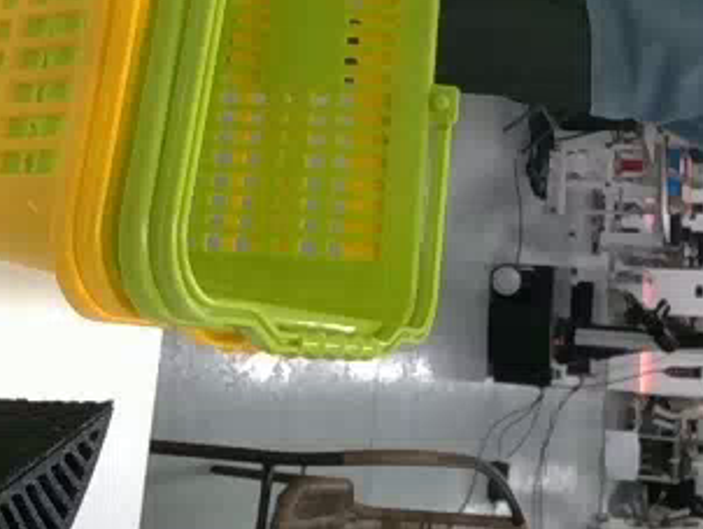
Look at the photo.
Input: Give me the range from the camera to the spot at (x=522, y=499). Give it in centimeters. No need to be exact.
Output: 556 cm
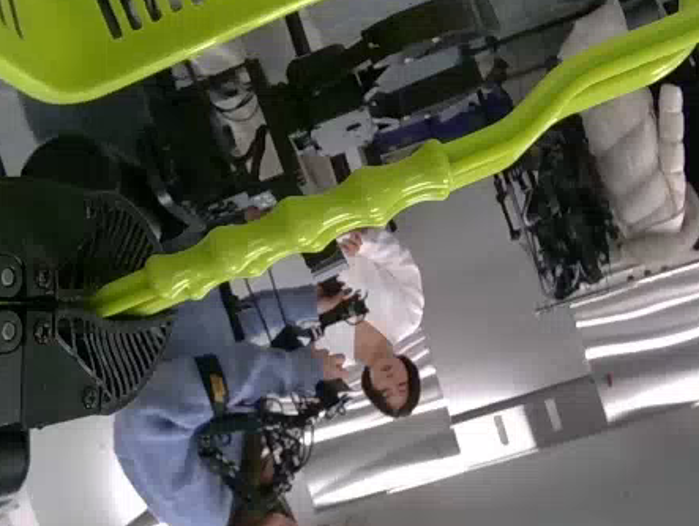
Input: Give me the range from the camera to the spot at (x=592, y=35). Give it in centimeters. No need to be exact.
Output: 311 cm
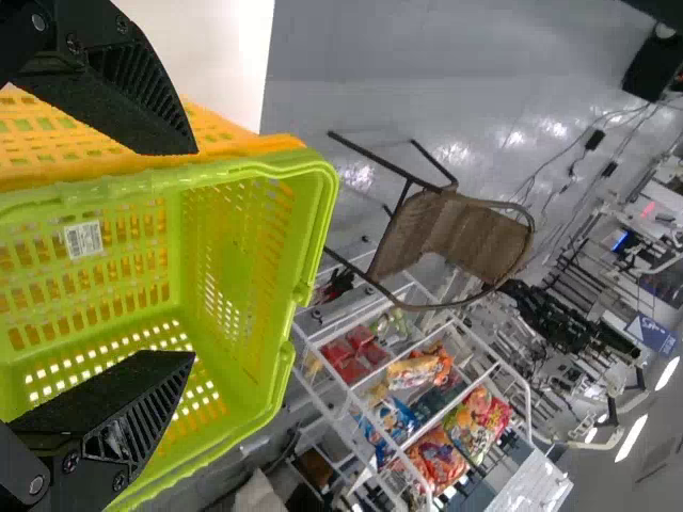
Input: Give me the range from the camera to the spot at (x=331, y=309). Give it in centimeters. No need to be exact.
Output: 253 cm
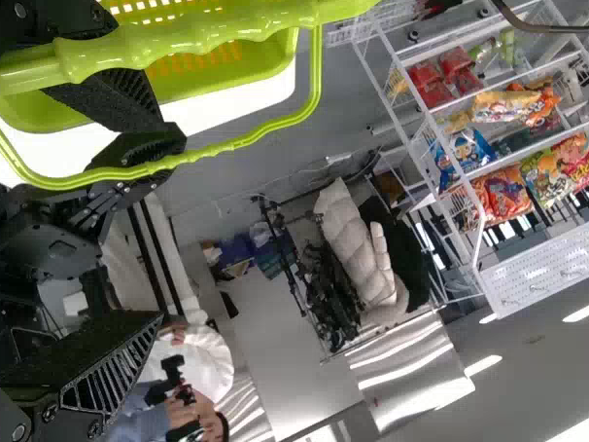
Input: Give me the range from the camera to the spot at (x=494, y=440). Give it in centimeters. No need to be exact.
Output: 327 cm
